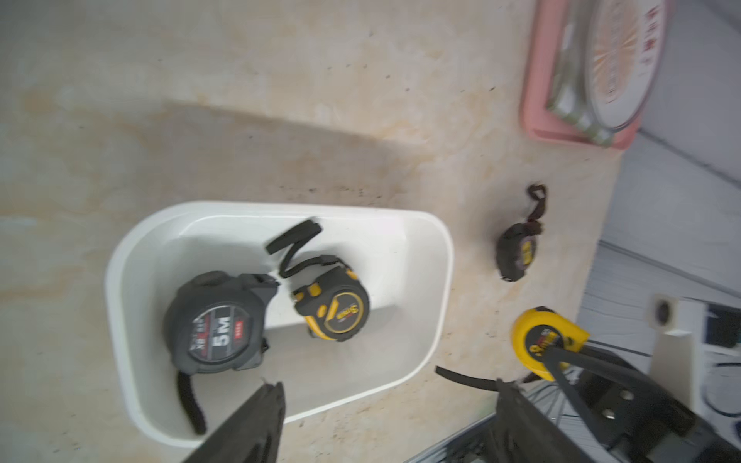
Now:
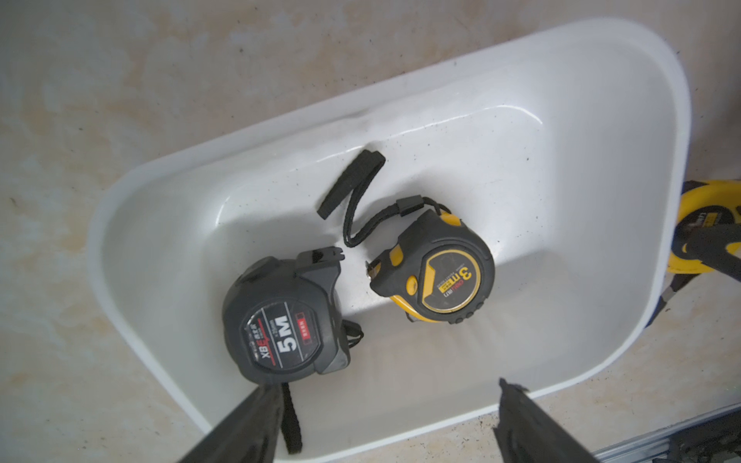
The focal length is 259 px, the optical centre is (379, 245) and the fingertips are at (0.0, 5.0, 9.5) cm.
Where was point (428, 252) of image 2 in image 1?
[336, 291]
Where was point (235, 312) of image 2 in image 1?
[191, 307]
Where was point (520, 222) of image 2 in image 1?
[386, 286]
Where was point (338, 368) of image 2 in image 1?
[251, 366]
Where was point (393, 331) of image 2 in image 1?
[292, 346]
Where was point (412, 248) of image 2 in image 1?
[327, 286]
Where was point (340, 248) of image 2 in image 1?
[273, 277]
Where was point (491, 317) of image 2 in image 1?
[359, 343]
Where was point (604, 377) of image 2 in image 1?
[416, 398]
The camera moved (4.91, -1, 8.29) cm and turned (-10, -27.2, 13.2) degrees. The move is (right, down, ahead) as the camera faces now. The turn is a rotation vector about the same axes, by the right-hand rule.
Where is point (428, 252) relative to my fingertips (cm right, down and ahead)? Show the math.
In image 1: (336, 291)
Lens distortion: small
Without the rotation = (336, 291) rotated by (10, 27.2, -13.2) degrees = (468, 240)
Shift in x = 468 - 428 = 40 px
Pixels from centre = 468 - 379 = 89 px
Depth = (focal length * move right - pixels from centre * move ahead) / shift = (259 * 4.91 - 89 * 8.29) / 40 = (1271.69 - 737.81) / 40 = 533.88 / 40 = 13.3 cm
Right of the camera = (x - centre x) * depth / focal length = (428 - 379) * 13.3 / 259 = 2.5 cm
Down from the camera = (y - centre y) * depth / focal length = (252 - 245) * 13.3 / 259 = 0.4 cm
Offset = (right, down, depth) - fingertips = (2.5, 0.4, 13.3) - (0.0, 5.0, 9.5) = (2.5, -4.6, 3.8) cm
If I closed now, would that point be between the fingertips? no
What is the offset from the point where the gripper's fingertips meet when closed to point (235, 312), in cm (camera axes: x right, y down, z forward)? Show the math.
In image 1: (191, 307)
Lens distortion: small
Without the rotation = (191, 307) rotated by (10, 27.2, -13.2) degrees = (351, 274)
Shift in x = 351 - 235 = 116 px
Pixels from centre = 351 - 379 = -28 px
Depth = (focal length * move right - pixels from centre * move ahead) / shift = (259 * 4.91 - (-28) * 8.29) / 116 = (1271.69 - (-232.12)) / 116 = 1503.81 / 116 = 13.0 cm
Right of the camera ~ -7.3 cm
Down from the camera ~ 3.1 cm
Offset = (right, down, depth) - fingertips = (-7.3, 3.1, 13.0) - (0.0, 5.0, 9.5) = (-7.3, -1.9, 3.5) cm
If I closed now, would that point be between the fingertips? no
